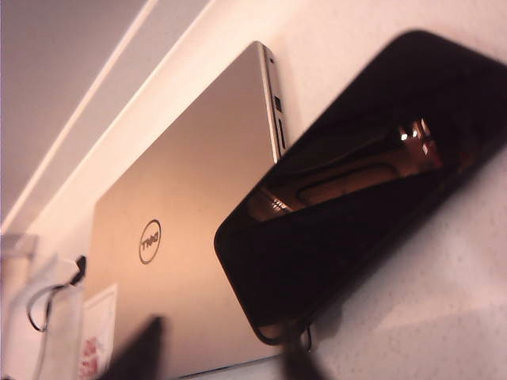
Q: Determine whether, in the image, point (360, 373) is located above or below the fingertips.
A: Below.
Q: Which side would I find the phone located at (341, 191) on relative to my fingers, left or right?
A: right
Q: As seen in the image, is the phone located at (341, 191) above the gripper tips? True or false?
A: True.
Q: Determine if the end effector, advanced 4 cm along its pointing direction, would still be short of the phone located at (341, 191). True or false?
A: True.
